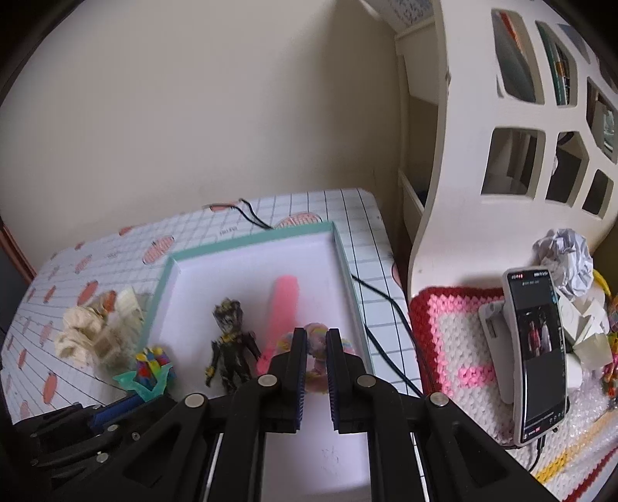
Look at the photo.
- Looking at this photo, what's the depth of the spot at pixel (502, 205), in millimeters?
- The depth is 165 mm.
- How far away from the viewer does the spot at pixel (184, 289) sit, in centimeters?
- 27.6 cm, roughly.
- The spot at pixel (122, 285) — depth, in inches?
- The camera is 12.1 in from the spot at pixel (122, 285).
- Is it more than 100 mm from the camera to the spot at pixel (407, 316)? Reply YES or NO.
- YES
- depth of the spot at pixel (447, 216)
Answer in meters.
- 0.169 m.
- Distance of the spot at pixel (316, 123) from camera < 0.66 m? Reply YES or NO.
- YES
